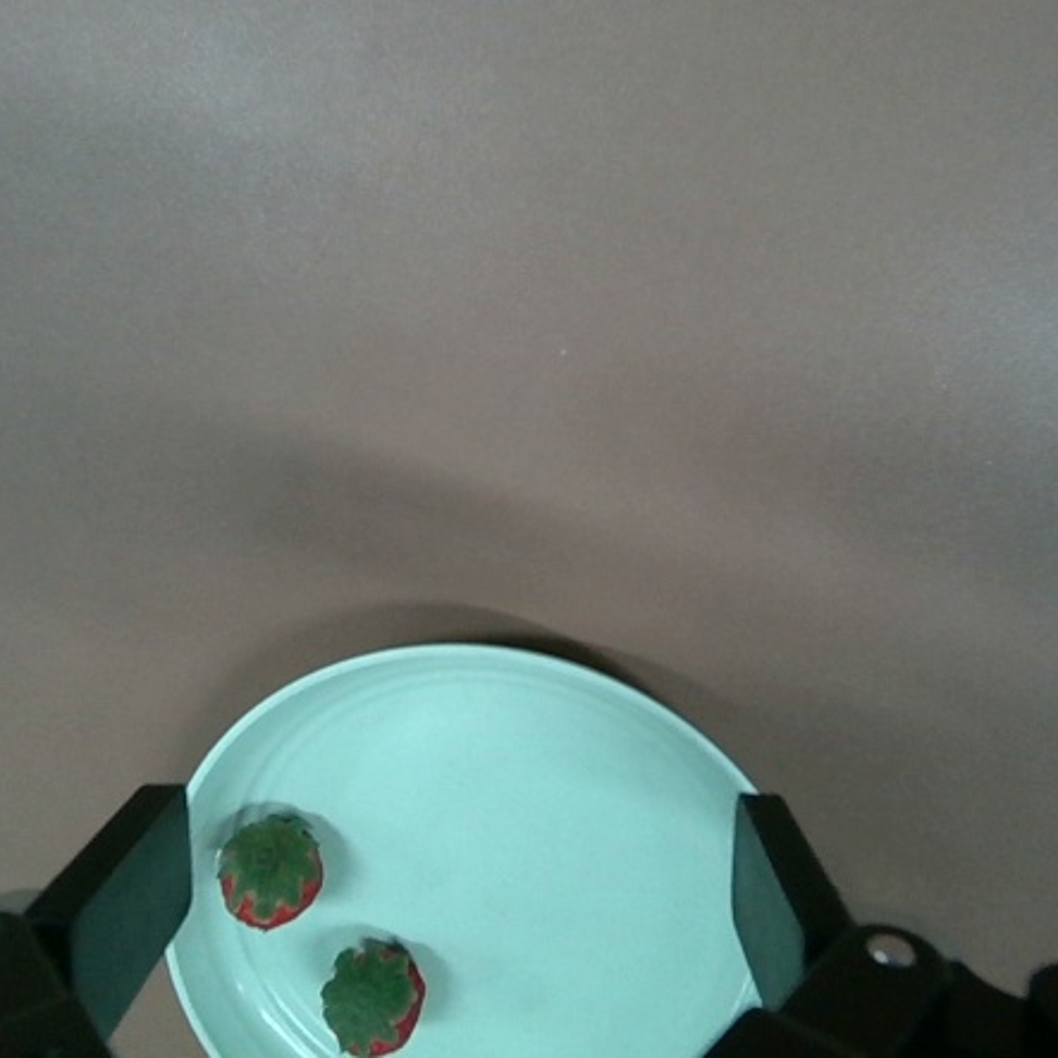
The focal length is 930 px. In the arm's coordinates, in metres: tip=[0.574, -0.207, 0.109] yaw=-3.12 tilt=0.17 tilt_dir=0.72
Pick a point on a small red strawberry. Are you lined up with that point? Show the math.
Small red strawberry: pixel (271, 865)
Where the gripper would land: (524, 660)
Gap right in the image ~ -0.080 m
Gap up in the image ~ -0.069 m
Image right, in the arm's axes = (cos(yaw), sin(yaw)) = (cos(-3.12), sin(-3.12)) = (-1.000, -0.022)
Image up, in the arm's axes = (-sin(yaw), cos(yaw)) = (0.022, -1.000)
Move = gap right * image right + gap up * image up = -0.080 * (-1.000, -0.022) + (-0.069) * (0.022, -1.000) = (0.078, 0.071) m
Target = tip + move = (0.574, -0.207) + (0.078, 0.071) = (0.652, -0.136) m
Length of the move = sqrt(0.078**2 + 0.071**2) = 0.105 m
Lined up (within 0.02 m)? 0.105 >= 0.02, so no
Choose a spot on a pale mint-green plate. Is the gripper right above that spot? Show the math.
Pale mint-green plate: pixel (521, 817)
Where the gripper would land: (524, 660)
Gap right in the image ~ -0.005 m
Gap up in the image ~ -0.061 m
Image right, in the arm's axes = (cos(yaw), sin(yaw)) = (cos(-3.12), sin(-3.12)) = (-1.000, -0.022)
Image up, in the arm's axes = (-sin(yaw), cos(yaw)) = (0.022, -1.000)
Move = gap right * image right + gap up * image up = -0.005 * (-1.000, -0.022) + (-0.061) * (0.022, -1.000) = (0.004, 0.061) m
Target = tip + move = (0.574, -0.207) + (0.004, 0.061) = (0.578, -0.146) m
Length of the move = sqrt(0.004**2 + 0.061**2) = 0.061 m
Lined up (within 0.02 m)? 0.061 >= 0.02, so no
